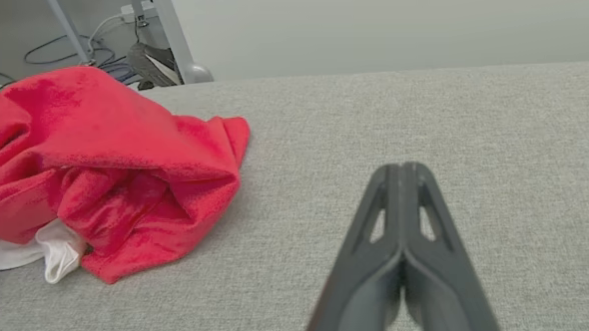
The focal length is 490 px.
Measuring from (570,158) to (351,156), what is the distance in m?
0.152

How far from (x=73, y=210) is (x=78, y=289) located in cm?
5.5

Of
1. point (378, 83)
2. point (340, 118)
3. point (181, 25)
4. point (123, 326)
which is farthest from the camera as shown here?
point (181, 25)

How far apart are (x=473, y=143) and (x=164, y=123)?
21.0 centimetres

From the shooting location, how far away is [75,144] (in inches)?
11.64

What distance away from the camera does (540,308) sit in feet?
0.757

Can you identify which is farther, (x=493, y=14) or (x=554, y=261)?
(x=493, y=14)

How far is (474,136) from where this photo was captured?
0.344 metres

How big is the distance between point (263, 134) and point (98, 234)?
5.68 inches

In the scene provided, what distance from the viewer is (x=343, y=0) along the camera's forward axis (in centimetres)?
67.1

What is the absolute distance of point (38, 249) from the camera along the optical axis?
1.119ft

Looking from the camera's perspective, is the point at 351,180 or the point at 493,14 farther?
the point at 493,14

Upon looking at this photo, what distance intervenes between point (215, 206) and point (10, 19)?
2012 millimetres

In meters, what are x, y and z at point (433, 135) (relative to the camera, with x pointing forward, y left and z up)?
(0.353, -0.104, 0.023)

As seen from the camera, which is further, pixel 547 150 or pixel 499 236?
pixel 547 150

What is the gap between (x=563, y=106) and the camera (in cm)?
35.4

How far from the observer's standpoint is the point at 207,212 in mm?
300

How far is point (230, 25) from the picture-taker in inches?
29.53

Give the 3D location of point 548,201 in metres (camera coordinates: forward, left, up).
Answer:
(0.279, -0.155, -0.023)

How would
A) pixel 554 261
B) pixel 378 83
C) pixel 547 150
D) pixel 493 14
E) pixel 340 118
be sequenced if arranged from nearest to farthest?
pixel 554 261 < pixel 547 150 < pixel 340 118 < pixel 378 83 < pixel 493 14

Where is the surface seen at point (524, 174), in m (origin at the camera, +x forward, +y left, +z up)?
(0.301, -0.150, -0.006)

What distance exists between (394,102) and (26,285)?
0.287 m

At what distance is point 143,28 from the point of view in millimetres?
1705
